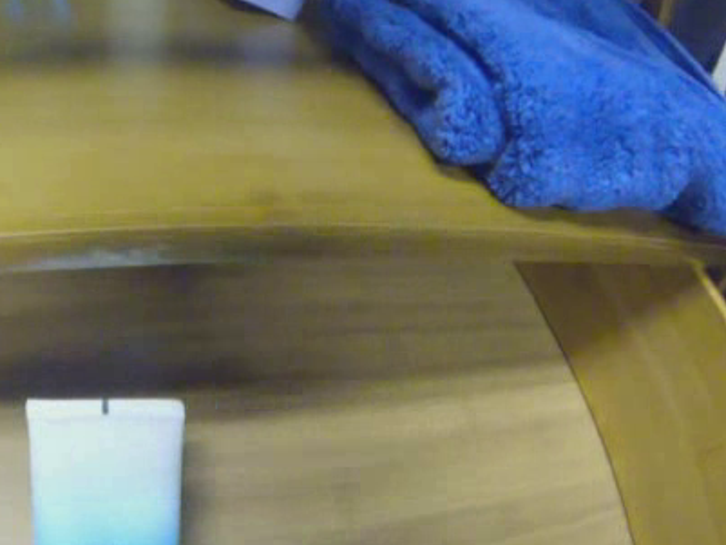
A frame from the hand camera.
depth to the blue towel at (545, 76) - 16.2 centimeters.
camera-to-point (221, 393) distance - 23.8 centimeters.
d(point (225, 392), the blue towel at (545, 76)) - 18.6 centimeters.
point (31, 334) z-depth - 22.9 centimeters.
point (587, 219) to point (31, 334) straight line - 23.4 centimeters.
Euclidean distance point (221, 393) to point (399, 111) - 15.0 centimeters.
